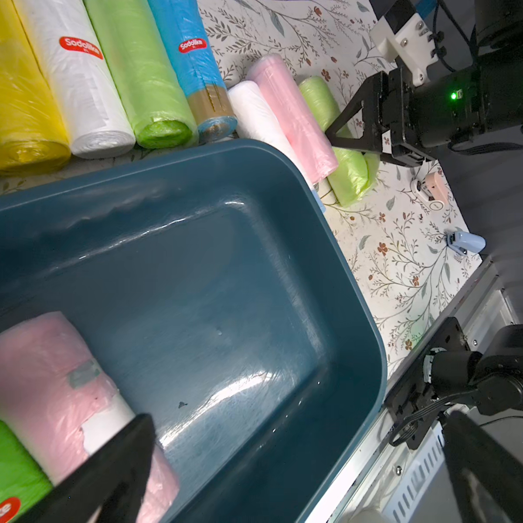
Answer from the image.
- For a robot that picked up the pink roll at (269, 73), which way would it carry it to reach the bright green roll at (351, 178), left or right in the frame?
Options: right | left
- right
- With respect to the picture, does the pink roll at (269, 73) head down or up to reach the bright green roll at (351, 178)?
Options: down | up
- down
